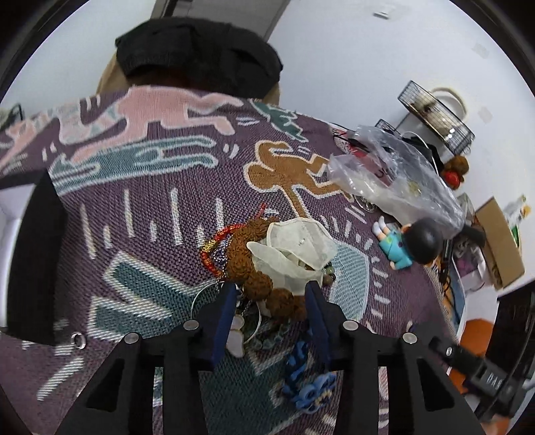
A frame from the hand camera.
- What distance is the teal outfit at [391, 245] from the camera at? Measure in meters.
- About 0.253m.
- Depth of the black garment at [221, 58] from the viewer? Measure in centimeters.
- About 37.2cm.
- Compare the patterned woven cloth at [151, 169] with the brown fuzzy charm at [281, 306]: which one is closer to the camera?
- The brown fuzzy charm.
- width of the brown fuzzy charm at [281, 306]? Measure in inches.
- About 0.7in.
